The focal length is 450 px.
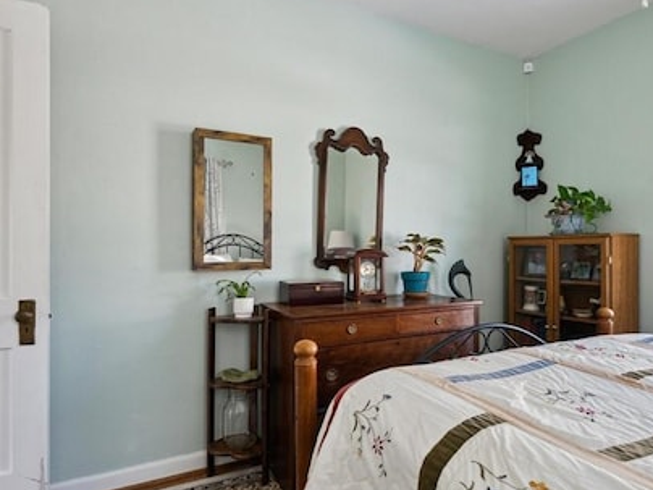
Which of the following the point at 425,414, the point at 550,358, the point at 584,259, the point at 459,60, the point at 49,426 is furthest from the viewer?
the point at 459,60

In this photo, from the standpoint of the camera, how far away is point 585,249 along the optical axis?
2.72 meters

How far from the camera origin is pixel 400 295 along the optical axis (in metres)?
2.95

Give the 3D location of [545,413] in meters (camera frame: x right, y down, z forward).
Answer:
(0.52, 0.40, 1.02)

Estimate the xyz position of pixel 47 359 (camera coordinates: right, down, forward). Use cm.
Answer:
(-115, 48, 196)

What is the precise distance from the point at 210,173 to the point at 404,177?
1.29m

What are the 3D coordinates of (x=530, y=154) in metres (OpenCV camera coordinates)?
(1.59, -0.70, 3.38)

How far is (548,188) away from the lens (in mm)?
3308

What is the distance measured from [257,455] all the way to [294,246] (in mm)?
1123

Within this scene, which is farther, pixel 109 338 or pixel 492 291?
pixel 492 291

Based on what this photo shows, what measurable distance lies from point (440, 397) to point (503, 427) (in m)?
0.24

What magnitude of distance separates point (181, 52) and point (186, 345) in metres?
1.52

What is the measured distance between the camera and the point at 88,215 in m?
2.22

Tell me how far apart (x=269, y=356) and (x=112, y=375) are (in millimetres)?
746

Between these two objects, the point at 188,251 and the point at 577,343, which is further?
the point at 188,251

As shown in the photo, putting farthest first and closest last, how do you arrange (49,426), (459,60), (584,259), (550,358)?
(459,60), (584,259), (49,426), (550,358)

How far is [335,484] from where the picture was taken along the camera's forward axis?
3.98 ft

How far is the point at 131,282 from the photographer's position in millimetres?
2292

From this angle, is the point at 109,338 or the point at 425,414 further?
the point at 109,338

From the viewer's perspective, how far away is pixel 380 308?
2.35m

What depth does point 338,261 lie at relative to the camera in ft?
8.92

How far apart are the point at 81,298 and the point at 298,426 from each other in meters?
1.30

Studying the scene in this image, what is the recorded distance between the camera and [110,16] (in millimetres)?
2281
